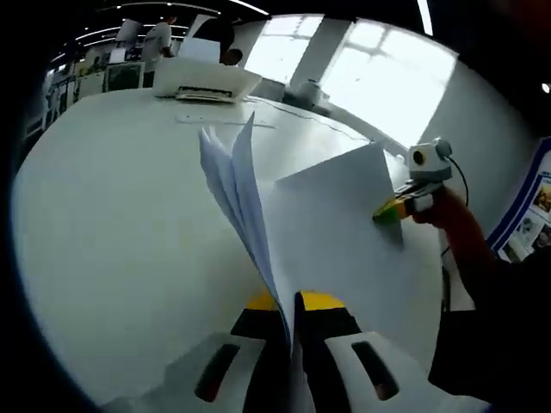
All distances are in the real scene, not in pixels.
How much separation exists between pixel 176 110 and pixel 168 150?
10.19 inches

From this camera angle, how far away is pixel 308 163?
0.37 metres

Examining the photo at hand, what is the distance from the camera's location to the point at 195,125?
0.32 meters

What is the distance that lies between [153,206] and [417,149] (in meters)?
0.38

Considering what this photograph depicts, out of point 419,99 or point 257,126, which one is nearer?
point 257,126

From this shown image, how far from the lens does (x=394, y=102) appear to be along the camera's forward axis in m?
1.83

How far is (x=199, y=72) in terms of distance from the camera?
44.9 centimetres

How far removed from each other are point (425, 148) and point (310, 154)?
264mm

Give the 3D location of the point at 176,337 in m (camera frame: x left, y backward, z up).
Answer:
(0.070, -0.072, -0.080)

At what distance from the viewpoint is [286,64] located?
267.4cm

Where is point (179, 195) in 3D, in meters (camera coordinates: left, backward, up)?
(0.116, -0.163, 0.012)

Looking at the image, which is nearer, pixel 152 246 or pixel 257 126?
pixel 152 246

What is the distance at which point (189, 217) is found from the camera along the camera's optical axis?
0.15 m

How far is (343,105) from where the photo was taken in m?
2.32

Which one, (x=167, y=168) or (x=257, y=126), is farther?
(x=257, y=126)

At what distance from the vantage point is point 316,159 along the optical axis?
41.0 cm

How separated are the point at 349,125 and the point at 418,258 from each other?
2509 mm
